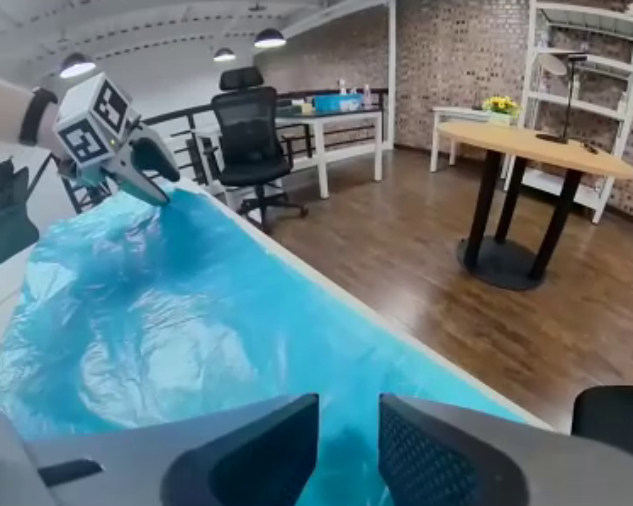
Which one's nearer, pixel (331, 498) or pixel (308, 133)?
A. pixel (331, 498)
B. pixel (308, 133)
A.

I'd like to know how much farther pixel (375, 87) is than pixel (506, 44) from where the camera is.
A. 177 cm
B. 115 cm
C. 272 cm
A.

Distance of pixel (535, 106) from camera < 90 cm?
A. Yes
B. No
B.

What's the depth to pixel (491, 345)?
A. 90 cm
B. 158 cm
A.

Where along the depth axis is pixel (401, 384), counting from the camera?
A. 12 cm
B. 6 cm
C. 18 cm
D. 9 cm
A.

